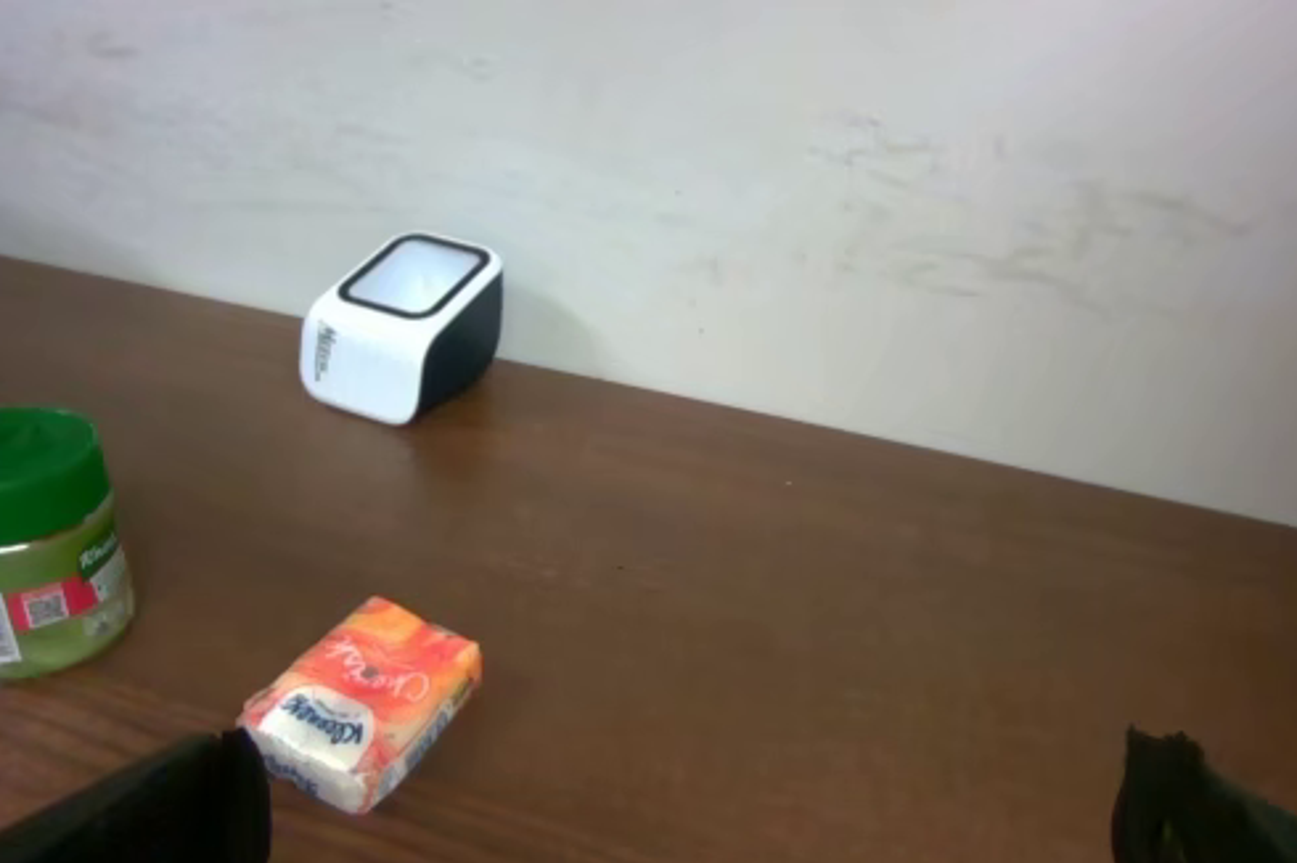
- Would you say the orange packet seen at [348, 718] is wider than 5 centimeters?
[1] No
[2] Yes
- 2
